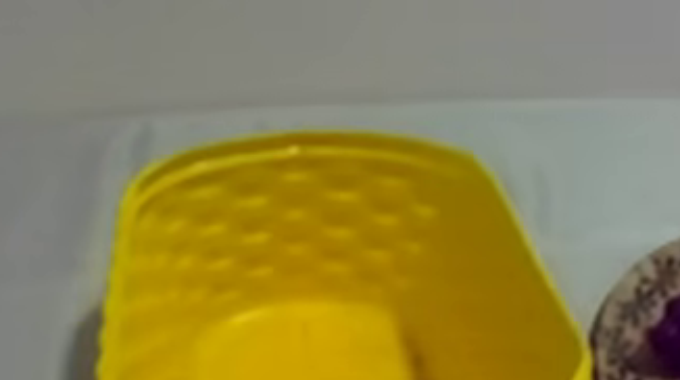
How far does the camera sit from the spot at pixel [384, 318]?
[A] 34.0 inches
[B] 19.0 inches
[B] 19.0 inches
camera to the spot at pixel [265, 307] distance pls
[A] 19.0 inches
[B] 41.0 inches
[A] 19.0 inches
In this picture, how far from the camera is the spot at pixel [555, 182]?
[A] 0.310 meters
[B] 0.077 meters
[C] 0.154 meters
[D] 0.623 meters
[D] 0.623 meters
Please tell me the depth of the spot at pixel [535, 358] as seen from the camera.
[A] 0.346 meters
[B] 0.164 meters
[A] 0.346 meters
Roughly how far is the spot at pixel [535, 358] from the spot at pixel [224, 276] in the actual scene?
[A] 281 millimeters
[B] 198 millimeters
[B] 198 millimeters
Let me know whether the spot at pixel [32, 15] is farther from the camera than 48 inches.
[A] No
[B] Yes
[A] No
